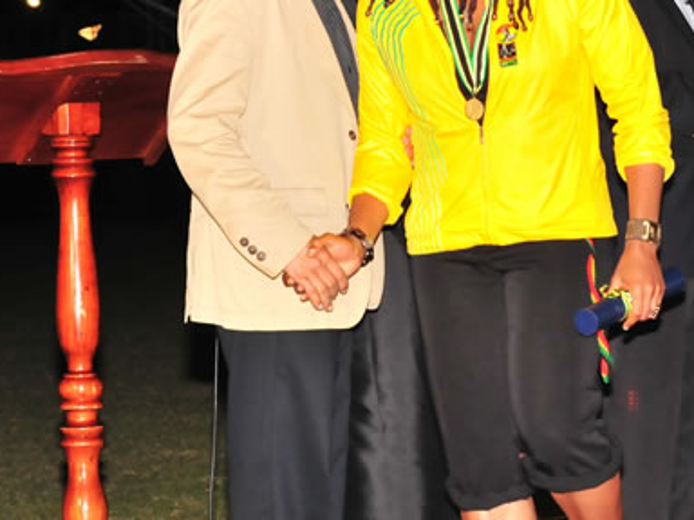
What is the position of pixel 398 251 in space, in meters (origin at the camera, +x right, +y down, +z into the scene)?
(0.12, -0.02, 4.75)

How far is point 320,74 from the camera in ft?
14.7

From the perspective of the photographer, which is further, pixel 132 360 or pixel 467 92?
pixel 132 360

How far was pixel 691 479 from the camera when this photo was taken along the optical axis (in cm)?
525

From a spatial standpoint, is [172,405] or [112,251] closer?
[172,405]

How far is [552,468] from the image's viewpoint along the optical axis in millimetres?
4138

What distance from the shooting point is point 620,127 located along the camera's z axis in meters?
4.28

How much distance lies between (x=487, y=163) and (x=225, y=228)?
574 millimetres

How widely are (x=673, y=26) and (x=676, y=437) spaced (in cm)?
104

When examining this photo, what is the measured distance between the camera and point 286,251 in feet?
14.0

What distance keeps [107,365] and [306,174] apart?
851 centimetres

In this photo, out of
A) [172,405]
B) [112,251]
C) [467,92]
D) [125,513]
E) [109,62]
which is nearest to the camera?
[467,92]

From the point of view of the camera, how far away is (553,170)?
4157 millimetres

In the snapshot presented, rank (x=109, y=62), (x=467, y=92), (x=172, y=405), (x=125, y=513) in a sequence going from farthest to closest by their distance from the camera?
1. (x=172, y=405)
2. (x=125, y=513)
3. (x=109, y=62)
4. (x=467, y=92)

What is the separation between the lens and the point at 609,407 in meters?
5.11

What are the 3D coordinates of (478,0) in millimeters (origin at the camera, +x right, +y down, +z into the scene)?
(268, -531, 4154)

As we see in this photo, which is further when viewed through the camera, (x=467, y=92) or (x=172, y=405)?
(x=172, y=405)

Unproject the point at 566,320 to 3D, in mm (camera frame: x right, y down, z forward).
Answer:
(445, 123, 4133)

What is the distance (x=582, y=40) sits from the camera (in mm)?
4186

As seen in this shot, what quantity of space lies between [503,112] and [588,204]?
0.26 meters

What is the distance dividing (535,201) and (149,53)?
1370mm

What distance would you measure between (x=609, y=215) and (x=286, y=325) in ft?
2.39

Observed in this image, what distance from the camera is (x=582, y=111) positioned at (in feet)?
13.9
